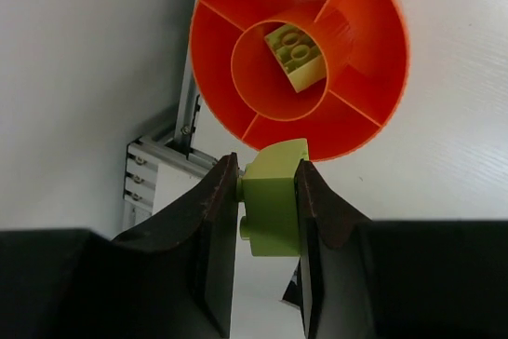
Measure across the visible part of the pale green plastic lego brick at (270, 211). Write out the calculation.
True span: about 4.6 cm
Edges: (266, 255), (277, 143)
Span in pixels = sqrt((277 - 266)^2 + (255 - 143)^2) = 113 px
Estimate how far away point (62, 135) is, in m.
0.347
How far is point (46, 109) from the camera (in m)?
0.316
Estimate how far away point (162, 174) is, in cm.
43.4
